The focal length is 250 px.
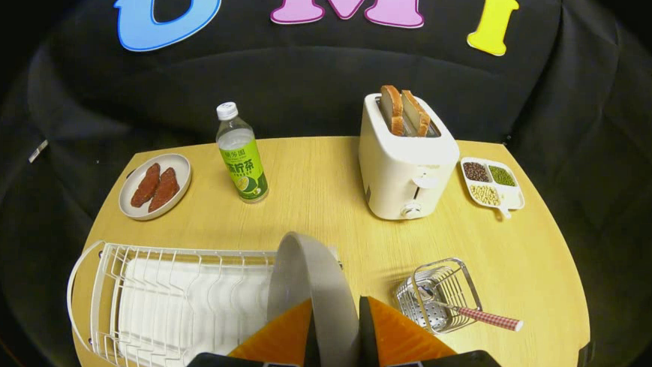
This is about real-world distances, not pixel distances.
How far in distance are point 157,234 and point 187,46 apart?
476 millimetres

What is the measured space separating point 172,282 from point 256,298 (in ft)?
0.488

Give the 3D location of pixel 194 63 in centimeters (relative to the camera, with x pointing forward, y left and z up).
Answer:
(45.3, 31.4, 33.2)

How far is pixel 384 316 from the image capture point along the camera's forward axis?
105mm

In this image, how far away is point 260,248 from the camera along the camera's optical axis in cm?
37.7

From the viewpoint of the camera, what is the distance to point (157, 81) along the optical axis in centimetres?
46.1

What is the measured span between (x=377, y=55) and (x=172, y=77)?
50.2 cm

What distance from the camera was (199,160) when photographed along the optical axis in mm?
548

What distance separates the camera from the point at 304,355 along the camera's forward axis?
0.243 feet

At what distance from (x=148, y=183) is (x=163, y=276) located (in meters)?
0.273

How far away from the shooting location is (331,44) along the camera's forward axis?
1.555ft

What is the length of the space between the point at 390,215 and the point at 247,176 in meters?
0.253

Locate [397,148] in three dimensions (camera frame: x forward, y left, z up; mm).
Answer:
(317, -94, 55)

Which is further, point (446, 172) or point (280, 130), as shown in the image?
point (280, 130)

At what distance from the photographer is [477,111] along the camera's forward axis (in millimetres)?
663

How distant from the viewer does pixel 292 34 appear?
0.442 m

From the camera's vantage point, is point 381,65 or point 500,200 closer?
point 500,200

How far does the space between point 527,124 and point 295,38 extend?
2.981ft

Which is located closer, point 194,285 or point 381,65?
point 194,285

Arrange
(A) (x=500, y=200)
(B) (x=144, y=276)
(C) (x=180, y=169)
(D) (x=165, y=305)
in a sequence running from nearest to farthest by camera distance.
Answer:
(D) (x=165, y=305)
(B) (x=144, y=276)
(A) (x=500, y=200)
(C) (x=180, y=169)

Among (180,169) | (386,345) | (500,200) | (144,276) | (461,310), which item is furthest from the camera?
(180,169)

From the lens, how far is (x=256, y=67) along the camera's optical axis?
495mm

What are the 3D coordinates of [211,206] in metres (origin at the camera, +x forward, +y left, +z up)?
(0.443, 0.224, -0.047)
